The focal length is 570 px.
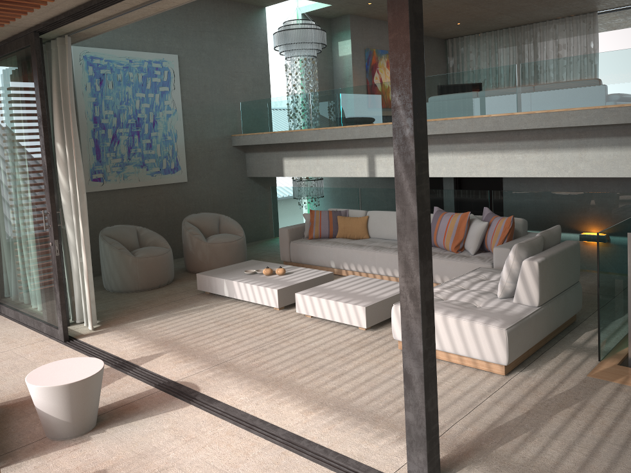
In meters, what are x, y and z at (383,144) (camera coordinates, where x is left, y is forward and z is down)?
(-0.98, 8.09, -1.33)

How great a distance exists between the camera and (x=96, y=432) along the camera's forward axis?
12.4 feet

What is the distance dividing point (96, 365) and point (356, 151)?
548 cm

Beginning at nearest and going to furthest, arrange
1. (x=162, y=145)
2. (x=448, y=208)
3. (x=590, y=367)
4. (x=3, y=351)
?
(x=590, y=367) → (x=3, y=351) → (x=448, y=208) → (x=162, y=145)

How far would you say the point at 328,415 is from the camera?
3.78 metres

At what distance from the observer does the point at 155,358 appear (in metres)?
4.96

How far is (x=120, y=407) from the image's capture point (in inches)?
162

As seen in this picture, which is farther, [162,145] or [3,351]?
[162,145]

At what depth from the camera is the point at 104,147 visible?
8175 mm

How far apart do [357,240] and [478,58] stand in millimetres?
8745

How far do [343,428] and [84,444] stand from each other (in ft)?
5.28

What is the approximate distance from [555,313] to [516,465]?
194cm

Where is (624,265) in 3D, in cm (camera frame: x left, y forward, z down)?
(-256, 475, 23)

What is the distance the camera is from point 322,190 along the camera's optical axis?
9.73m

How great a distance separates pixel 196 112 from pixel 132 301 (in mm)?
3766

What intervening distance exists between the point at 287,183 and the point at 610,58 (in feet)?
21.3

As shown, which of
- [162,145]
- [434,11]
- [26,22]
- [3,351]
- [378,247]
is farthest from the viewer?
[434,11]

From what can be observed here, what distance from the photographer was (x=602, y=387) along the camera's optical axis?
12.9 ft

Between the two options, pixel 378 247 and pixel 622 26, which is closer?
pixel 378 247

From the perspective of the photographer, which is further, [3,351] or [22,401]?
[3,351]

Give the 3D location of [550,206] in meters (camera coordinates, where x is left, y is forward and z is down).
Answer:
(-2.95, 7.15, -0.38)

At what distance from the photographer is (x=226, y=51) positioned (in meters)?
9.67

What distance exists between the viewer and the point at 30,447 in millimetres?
3629
